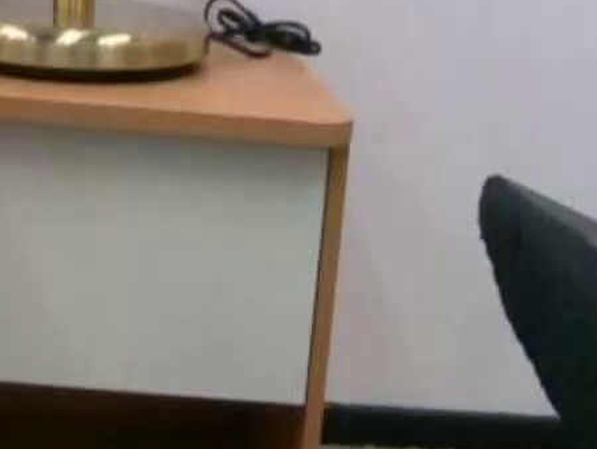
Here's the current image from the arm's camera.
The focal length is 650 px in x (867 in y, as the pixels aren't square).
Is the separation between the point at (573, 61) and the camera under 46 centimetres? No
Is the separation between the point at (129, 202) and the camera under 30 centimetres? No
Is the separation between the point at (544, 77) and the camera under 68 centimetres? No
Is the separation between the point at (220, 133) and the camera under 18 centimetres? No
